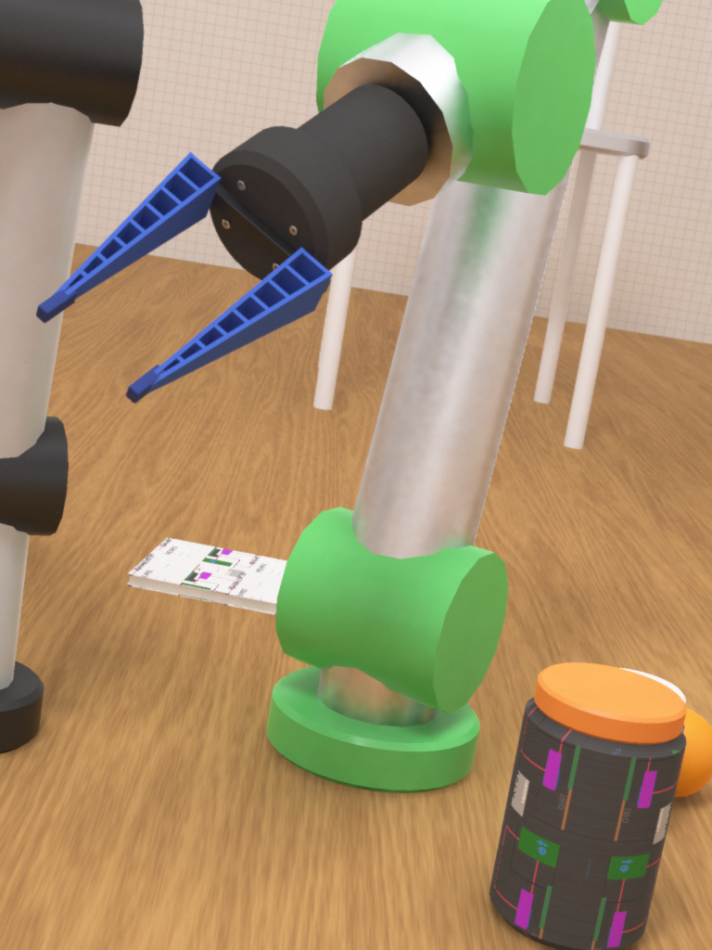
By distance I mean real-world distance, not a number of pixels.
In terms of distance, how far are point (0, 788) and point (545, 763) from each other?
328mm

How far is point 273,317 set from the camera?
715 mm

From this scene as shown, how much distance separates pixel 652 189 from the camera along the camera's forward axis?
398.3cm

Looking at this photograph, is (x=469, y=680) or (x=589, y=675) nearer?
(x=589, y=675)

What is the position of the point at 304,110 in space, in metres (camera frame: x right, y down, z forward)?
(-0.132, -0.936, 3.933)

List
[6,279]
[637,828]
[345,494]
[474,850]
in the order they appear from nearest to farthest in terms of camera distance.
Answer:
[637,828] < [6,279] < [474,850] < [345,494]

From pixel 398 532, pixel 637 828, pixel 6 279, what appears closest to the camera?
pixel 637 828

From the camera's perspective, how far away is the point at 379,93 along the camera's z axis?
0.785 meters

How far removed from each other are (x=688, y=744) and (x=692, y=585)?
606 mm

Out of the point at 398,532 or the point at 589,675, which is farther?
the point at 398,532

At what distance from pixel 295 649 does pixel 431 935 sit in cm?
25.6

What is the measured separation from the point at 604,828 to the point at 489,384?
31.0 centimetres

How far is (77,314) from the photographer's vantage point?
2784 millimetres

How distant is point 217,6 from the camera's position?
3874 millimetres

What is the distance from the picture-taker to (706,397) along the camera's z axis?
304.8 cm

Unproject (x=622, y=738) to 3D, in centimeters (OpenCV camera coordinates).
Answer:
(13.9, 13.7, 79.7)

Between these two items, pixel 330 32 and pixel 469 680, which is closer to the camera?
pixel 330 32

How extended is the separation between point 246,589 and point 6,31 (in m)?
0.626

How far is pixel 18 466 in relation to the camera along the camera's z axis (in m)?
0.916

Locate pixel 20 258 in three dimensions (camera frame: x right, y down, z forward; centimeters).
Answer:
(-18.9, -12.2, 86.3)

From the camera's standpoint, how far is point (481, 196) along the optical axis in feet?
3.213

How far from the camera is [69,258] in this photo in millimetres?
887

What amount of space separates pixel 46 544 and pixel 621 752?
73.7 cm
